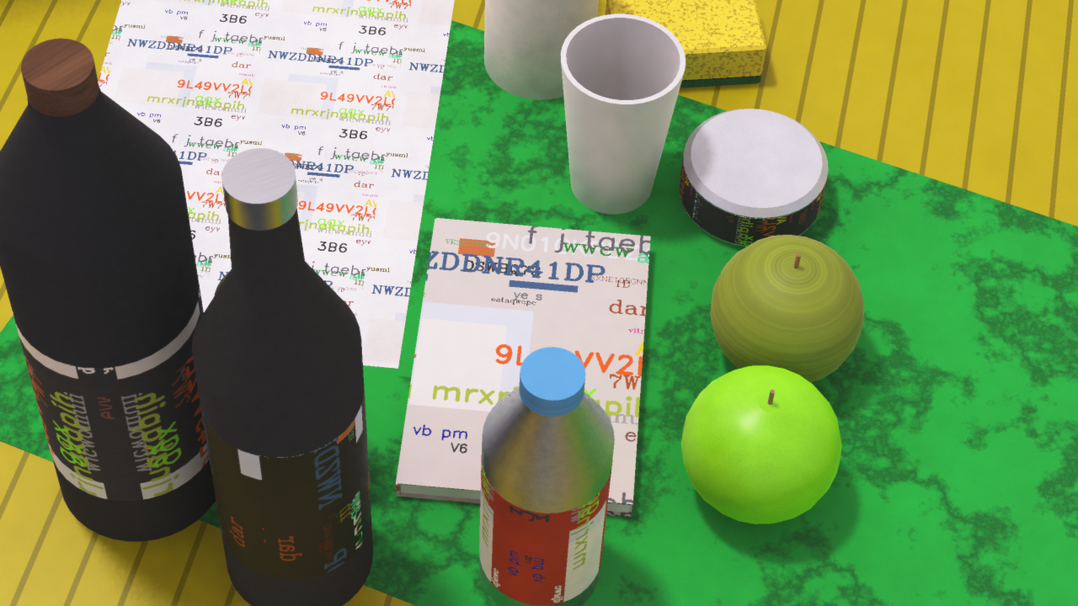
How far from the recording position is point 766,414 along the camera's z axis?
106.6cm

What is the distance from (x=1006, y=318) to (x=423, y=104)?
373 millimetres

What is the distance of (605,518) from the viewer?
40.97 inches

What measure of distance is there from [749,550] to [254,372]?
1.045 ft

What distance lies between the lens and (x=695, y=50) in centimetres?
128.3

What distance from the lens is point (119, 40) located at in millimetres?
1315

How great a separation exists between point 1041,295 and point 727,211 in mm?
189

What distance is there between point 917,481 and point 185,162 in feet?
1.537

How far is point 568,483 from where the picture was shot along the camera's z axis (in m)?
0.981

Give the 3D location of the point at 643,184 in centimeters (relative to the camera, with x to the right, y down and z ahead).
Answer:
(6.1, -6.9, 122.8)

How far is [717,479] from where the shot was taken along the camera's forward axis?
107.2 centimetres

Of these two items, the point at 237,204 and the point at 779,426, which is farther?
the point at 779,426

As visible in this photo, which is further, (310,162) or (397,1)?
(397,1)

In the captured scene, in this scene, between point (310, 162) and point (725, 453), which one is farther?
point (310, 162)

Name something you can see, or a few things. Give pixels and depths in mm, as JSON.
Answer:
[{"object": "can", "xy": [752, 176], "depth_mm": 1219}]

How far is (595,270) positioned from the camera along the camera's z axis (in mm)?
1201

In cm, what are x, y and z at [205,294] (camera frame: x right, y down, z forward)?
(-19.0, -0.5, 119.7)

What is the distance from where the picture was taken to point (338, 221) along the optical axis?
1.232m
